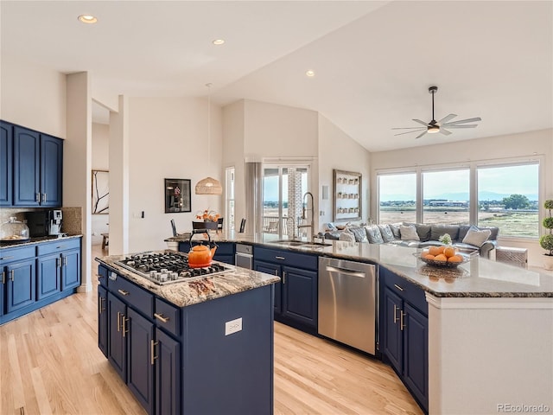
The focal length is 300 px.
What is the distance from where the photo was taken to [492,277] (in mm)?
1967

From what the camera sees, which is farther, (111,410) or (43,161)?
(43,161)

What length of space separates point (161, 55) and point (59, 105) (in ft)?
5.60

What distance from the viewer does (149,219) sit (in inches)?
255

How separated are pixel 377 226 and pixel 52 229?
6173 mm

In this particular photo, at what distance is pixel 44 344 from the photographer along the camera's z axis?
9.51 ft

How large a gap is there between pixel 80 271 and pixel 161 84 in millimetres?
3423

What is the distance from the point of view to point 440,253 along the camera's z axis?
7.39ft

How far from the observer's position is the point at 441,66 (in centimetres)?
457

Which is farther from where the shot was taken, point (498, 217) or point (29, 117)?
point (498, 217)

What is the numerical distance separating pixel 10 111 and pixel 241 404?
4267 millimetres

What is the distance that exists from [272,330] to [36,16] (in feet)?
12.4

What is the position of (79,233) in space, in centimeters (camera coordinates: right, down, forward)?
(-293, 38, 449)

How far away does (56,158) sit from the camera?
441 centimetres

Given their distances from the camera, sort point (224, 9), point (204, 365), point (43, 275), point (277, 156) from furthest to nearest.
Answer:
point (277, 156)
point (43, 275)
point (224, 9)
point (204, 365)

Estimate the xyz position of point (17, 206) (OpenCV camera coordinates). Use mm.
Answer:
(-3240, -16, 3789)

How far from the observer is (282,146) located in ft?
22.7

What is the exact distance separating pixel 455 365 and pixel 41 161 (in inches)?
199

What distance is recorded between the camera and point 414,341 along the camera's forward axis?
79.1 inches

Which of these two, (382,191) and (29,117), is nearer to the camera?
(29,117)

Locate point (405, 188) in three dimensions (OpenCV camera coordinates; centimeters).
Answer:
(358, -51, 838)

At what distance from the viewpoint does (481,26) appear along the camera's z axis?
12.3 ft

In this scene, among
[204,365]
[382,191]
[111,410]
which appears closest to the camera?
[204,365]
